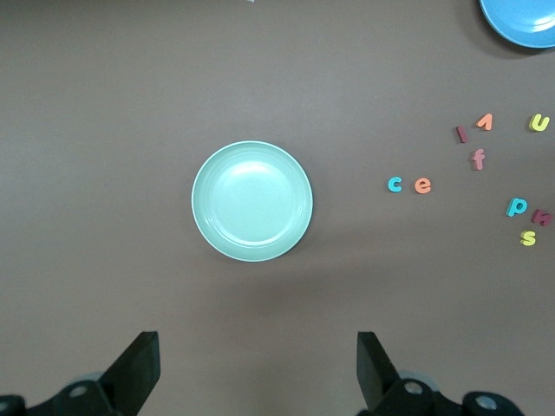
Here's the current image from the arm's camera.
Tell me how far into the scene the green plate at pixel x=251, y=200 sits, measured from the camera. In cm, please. 56.2 cm
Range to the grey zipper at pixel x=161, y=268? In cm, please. not found
